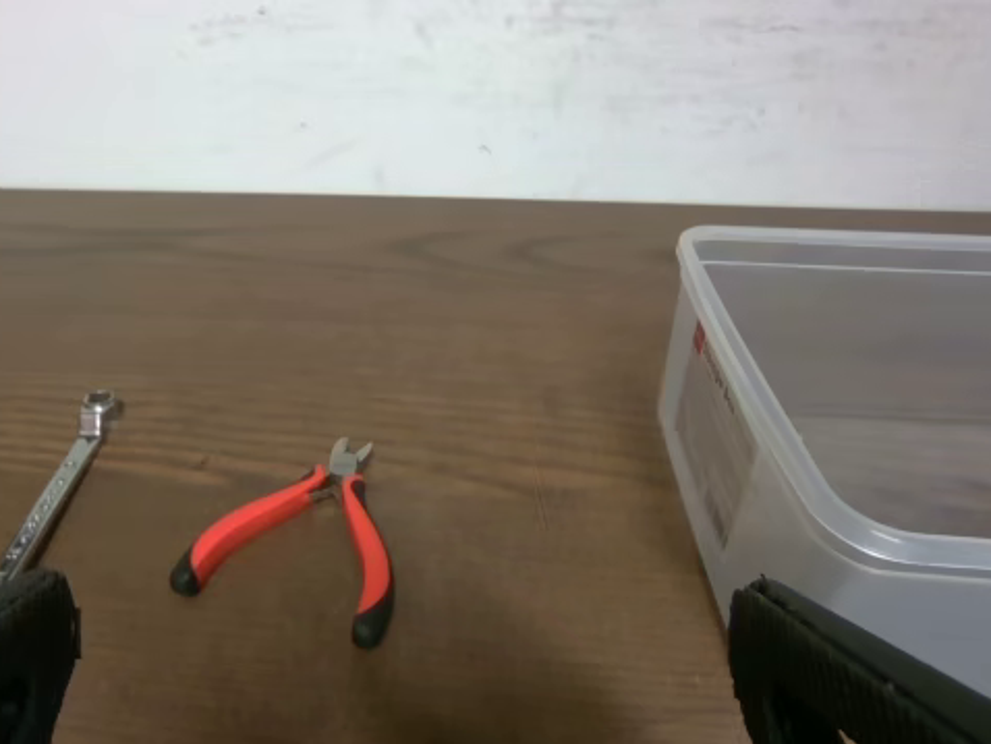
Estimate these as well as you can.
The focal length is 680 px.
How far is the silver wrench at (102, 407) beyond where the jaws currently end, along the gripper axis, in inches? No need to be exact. 9 inches
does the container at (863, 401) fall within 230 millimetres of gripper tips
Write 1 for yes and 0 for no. 0
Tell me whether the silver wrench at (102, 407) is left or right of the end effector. left
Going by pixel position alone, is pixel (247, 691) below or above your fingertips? below
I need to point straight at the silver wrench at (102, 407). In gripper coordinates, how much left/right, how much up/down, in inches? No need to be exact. left 6 inches and down 4 inches
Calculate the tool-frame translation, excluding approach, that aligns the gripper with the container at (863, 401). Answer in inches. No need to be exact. right 9 inches and down 4 inches
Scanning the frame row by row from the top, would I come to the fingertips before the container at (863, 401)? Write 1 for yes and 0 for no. 0
